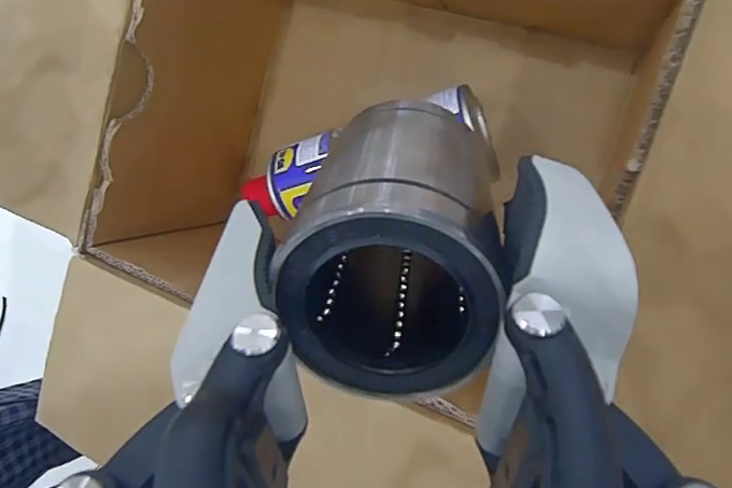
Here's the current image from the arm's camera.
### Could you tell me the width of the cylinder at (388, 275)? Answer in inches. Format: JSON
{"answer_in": 1.9}

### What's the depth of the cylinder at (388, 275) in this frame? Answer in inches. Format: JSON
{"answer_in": 4.9}

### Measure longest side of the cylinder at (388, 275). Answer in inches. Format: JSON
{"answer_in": 2.9}

